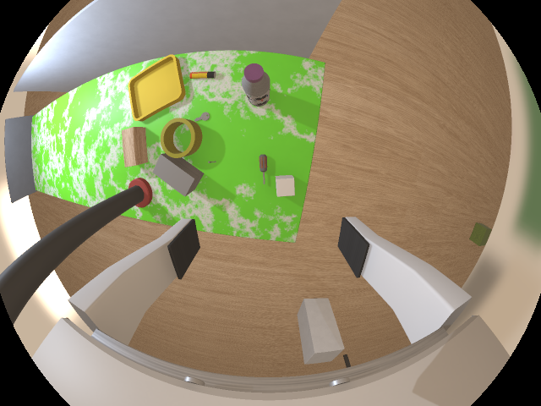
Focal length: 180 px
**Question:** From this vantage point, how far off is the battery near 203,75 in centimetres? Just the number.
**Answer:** 32.8

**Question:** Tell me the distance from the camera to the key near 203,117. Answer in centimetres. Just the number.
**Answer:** 37.7

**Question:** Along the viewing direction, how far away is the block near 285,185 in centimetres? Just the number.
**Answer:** 40.0

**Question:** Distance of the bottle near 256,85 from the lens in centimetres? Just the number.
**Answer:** 24.4

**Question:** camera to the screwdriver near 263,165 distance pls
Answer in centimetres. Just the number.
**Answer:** 40.8

